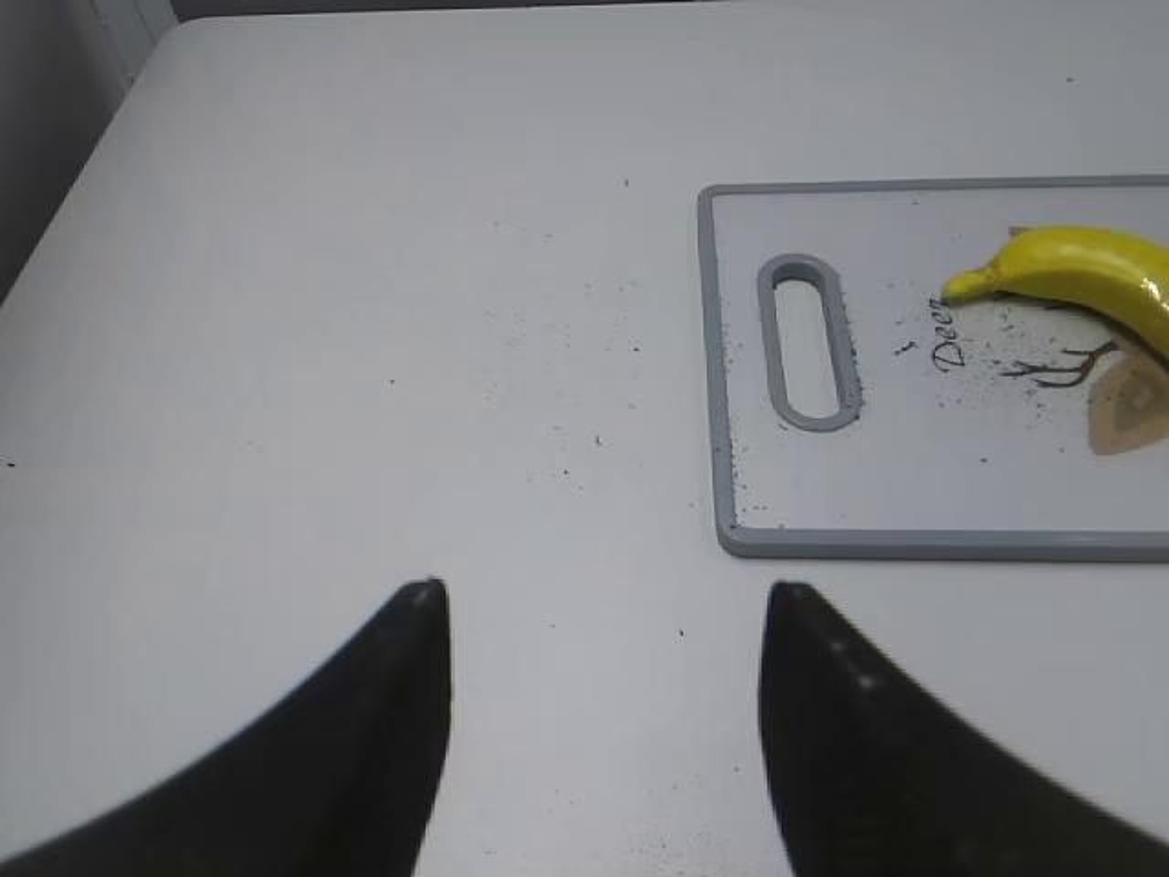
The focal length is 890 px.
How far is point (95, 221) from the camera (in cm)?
51.6
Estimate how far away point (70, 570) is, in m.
0.378
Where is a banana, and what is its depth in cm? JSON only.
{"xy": [1109, 273], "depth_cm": 40.7}
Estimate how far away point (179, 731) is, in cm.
33.4
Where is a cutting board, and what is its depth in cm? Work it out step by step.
Pixel: (943, 455)
Endpoints: (707, 369), (1107, 369)
Apparent size = 1107 - 707 = 400 px
Actual size: about 17.9 cm
Distance = focal length * actual size / apparent size = 890 * 17.9 / 400 = 39.8 cm
